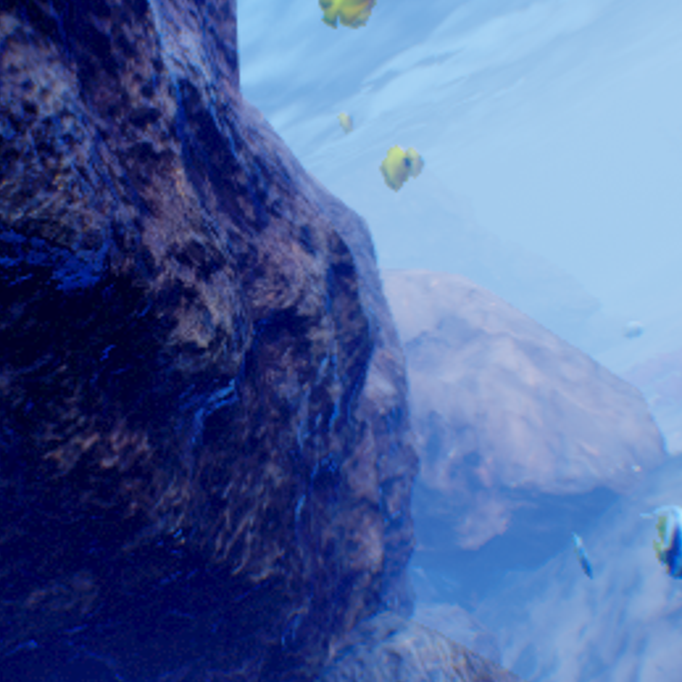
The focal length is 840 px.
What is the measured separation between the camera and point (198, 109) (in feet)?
13.4

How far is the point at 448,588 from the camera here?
1466cm

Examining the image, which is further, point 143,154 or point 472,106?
point 472,106

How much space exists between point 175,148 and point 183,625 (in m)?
2.61

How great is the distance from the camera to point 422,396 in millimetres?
13021

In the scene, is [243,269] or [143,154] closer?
[143,154]

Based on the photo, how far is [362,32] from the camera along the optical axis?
23162 millimetres

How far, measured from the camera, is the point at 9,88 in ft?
8.54

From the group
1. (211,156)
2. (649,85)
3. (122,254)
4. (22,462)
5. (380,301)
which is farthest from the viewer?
(649,85)

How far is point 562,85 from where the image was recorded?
162 feet

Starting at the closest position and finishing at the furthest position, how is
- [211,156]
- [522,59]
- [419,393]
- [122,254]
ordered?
[122,254] < [211,156] < [419,393] < [522,59]

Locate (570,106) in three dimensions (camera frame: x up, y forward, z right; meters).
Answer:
(16.36, 60.01, 15.18)

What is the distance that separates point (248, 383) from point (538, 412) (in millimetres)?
10261

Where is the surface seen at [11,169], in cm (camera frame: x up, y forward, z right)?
(58, 268, -112)

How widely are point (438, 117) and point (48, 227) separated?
39.3 m

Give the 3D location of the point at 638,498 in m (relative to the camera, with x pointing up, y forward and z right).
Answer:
(-2.10, 12.60, 3.95)

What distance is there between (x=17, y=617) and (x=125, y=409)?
132cm

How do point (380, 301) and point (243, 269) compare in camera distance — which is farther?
point (380, 301)

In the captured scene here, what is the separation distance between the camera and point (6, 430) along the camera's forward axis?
10.9 ft

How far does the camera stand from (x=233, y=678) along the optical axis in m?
4.98

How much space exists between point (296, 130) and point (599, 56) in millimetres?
23426

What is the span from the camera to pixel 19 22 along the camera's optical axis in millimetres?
2665

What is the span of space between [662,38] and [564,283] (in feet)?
60.5
